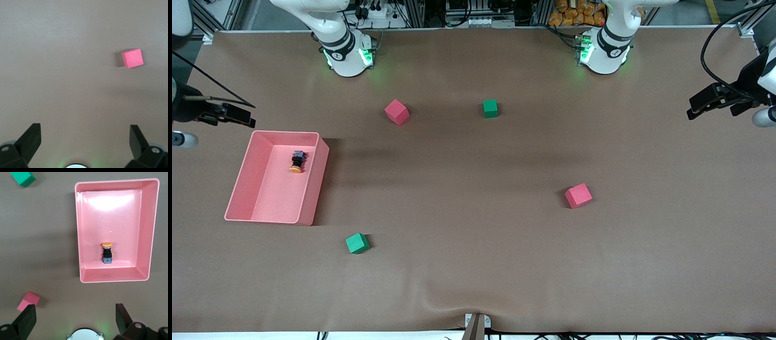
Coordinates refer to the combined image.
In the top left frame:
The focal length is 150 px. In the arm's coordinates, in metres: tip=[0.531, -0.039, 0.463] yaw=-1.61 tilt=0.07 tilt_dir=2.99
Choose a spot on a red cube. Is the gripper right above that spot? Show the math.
Red cube: at (132, 57)
Spot straight below the gripper: (93, 72)
Error right in the picture ≈ 0.146 m
Error up in the picture ≈ 0.062 m
Picture right, in the arm's axes = (cos(yaw), sin(yaw)) = (cos(-1.61), sin(-1.61)) = (-0.039, -0.999)
Picture up, in the arm's axes = (-sin(yaw), cos(yaw)) = (0.999, -0.039)
Move = error right * picture right + error up * picture up = 0.146 * (-0.039, -0.999) + 0.062 * (0.999, -0.039) = (0.056, -0.148) m
New position = tip + move = (0.531, -0.039) + (0.056, -0.148) = (0.587, -0.187) m
Length of the move = sqrt(0.056^2 + (-0.148)^2) = 0.158 m
Lined up (within 0.02 m)? 0.158 >= 0.02, so no
